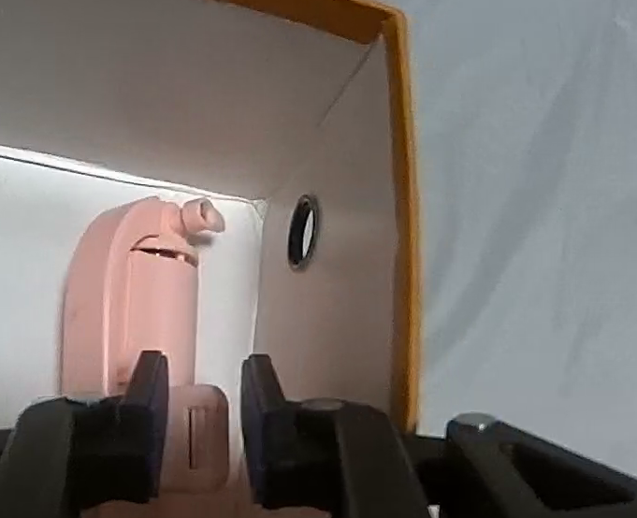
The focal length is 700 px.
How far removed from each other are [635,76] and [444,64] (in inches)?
6.62

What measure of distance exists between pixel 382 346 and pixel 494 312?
6.65 inches

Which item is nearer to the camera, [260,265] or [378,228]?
[378,228]

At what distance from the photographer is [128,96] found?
201 mm

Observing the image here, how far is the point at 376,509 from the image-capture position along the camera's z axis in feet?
0.233

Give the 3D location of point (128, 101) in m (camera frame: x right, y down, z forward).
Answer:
(-0.057, -0.048, 0.204)

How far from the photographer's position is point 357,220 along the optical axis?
171mm

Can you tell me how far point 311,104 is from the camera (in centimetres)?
19.8

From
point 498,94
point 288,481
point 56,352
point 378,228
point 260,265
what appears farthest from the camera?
point 498,94

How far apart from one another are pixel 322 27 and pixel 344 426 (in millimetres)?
112

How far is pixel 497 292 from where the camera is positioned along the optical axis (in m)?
0.308

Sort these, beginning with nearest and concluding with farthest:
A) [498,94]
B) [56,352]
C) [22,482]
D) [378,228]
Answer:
[22,482] → [378,228] → [56,352] → [498,94]

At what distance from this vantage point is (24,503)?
6.6 cm

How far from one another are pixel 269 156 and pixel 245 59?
4.9 centimetres

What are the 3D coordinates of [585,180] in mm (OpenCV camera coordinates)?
(146, -40, 360)

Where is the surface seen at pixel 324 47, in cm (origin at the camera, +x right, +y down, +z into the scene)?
(0.2, -5.5, 17.7)

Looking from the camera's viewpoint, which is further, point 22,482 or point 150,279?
point 150,279

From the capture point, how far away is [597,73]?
0.405m

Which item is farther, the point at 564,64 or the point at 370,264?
the point at 564,64

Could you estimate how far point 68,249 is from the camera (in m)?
0.233

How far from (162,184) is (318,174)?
74 millimetres

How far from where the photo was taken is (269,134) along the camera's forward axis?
8.45 inches

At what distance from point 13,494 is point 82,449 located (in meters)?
0.021
